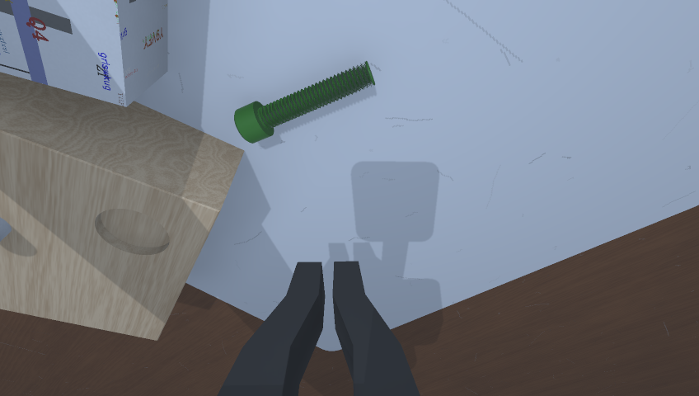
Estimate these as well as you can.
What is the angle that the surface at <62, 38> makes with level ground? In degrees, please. About 0°.
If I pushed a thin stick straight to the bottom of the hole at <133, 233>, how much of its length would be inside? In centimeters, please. About 0.4 cm.
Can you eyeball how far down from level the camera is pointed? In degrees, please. About 49°.
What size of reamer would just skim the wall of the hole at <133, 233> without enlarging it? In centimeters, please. About 2.7 cm.
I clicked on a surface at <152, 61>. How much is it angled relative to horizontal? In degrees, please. About 90°.
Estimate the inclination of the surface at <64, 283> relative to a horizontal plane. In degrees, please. About 0°.
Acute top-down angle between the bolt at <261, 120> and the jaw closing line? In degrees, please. About 21°.
